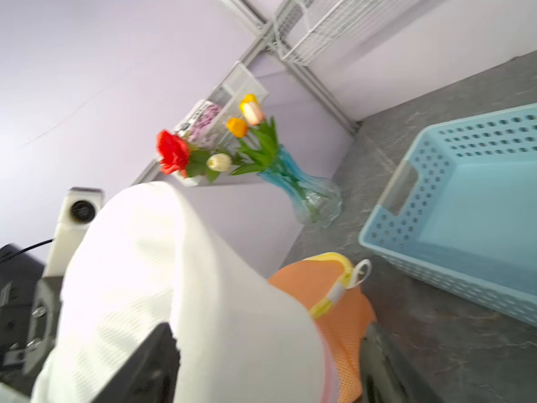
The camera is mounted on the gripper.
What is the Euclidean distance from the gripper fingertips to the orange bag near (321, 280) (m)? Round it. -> 0.36 metres
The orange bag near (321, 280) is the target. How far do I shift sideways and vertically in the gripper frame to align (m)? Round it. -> right by 0.08 metres and down by 0.24 metres
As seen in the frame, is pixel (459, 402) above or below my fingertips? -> below
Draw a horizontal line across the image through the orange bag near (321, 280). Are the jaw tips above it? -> no
